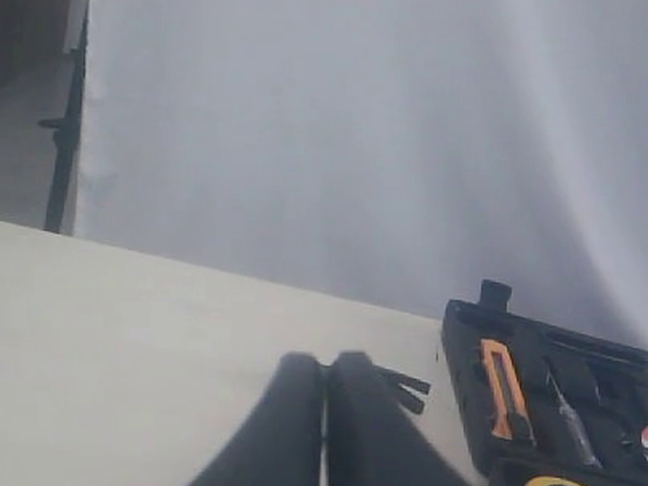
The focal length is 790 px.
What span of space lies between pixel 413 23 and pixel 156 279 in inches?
11.49

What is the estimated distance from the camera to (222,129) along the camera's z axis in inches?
27.24

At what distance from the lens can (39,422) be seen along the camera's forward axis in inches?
17.08

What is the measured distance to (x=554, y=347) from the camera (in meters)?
0.596

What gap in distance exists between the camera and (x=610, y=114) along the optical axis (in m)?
0.662

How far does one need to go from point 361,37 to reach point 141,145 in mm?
220

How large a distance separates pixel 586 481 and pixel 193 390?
0.235 metres

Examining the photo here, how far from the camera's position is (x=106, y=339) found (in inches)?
20.33

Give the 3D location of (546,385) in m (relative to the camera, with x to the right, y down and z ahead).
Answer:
(0.150, 0.096, 0.538)

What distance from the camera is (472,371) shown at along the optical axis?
0.543 metres

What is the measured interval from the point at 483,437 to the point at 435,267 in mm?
278

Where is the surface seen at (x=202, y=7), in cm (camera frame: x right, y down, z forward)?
(-10.0, -19.5, 64.7)

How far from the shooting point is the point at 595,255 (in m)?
0.701

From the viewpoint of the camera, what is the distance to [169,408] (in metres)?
0.472

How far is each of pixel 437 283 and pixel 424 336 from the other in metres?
0.114

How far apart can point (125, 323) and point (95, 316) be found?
2.1 centimetres

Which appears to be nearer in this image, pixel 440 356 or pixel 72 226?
pixel 440 356

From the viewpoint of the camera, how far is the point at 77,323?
1.717 ft

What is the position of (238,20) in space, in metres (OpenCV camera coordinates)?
(-0.071, -0.185, 0.649)

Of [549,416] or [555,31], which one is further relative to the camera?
[555,31]

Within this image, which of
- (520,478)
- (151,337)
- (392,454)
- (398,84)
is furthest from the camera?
(398,84)

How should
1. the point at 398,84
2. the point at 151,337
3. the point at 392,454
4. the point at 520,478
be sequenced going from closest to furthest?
1. the point at 392,454
2. the point at 520,478
3. the point at 151,337
4. the point at 398,84

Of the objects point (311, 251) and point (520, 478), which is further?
point (311, 251)
